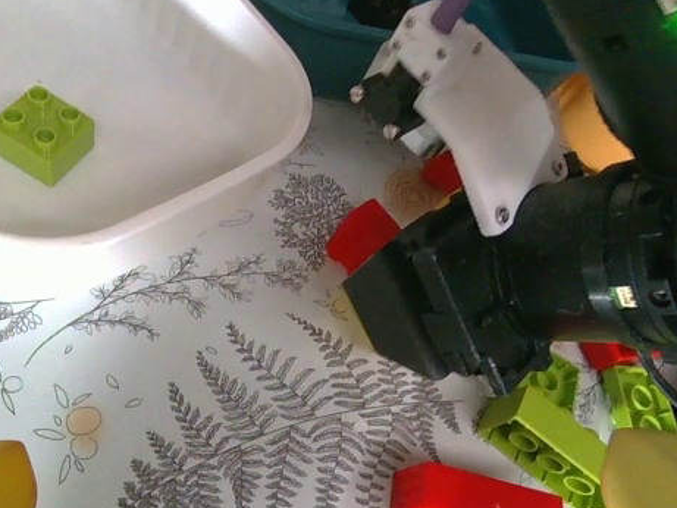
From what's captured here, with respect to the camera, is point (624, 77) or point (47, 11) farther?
point (47, 11)

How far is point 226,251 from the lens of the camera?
0.27 metres

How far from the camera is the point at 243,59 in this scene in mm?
276

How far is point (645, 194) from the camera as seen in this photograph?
16.6cm

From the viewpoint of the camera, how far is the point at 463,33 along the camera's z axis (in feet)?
0.67

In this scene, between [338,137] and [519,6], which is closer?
[338,137]

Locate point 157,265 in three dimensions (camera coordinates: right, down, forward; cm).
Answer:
(-8.2, 0.5, 25.6)

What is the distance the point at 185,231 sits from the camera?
0.794 ft

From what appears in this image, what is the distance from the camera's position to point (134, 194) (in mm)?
265

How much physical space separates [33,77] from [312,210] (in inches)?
6.10

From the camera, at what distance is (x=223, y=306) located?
25.9cm

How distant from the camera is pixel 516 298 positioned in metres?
0.20

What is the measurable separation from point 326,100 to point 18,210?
0.607ft

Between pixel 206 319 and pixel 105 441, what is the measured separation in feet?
0.21

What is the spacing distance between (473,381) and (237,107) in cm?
18.4

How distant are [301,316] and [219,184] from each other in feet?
0.28

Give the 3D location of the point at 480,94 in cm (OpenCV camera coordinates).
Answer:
(4.8, -5.4, 19.5)

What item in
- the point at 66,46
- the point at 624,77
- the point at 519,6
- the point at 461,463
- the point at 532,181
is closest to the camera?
the point at 624,77

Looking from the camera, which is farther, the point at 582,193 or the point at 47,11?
the point at 47,11

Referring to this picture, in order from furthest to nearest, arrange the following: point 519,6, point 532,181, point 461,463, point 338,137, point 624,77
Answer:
point 519,6
point 338,137
point 461,463
point 532,181
point 624,77

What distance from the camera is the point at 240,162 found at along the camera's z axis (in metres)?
0.29

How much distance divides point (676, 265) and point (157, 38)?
0.27 metres

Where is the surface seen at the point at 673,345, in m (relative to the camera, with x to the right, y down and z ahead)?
(0.098, 0.027, 0.173)
